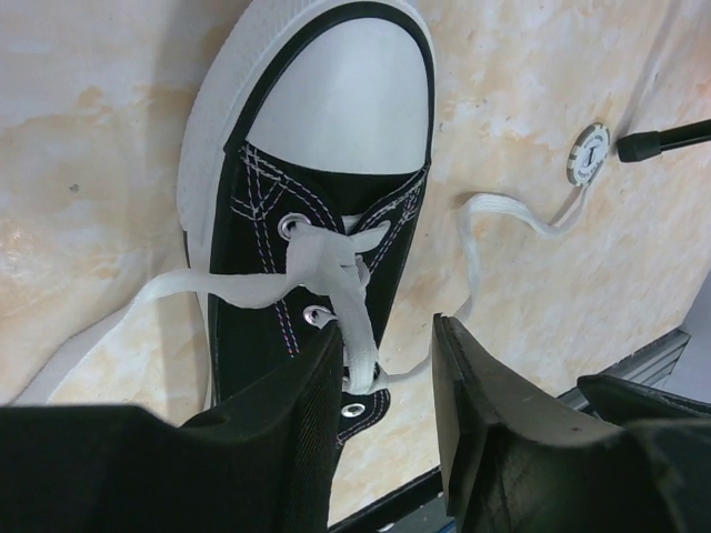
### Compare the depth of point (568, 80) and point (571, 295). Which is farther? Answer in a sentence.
Point (571, 295) sits farther back.

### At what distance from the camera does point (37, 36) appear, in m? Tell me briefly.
Close to 0.123 metres.

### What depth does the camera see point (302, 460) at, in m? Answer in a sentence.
I'd estimate 0.075 metres.

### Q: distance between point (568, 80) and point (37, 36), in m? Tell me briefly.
Roughly 0.234 metres in a straight line.

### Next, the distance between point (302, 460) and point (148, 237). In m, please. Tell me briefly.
Somewhere around 0.113 metres.

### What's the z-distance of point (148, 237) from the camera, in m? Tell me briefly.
Roughly 0.162 metres from the viewpoint.

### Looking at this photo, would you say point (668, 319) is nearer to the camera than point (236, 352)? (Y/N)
N.

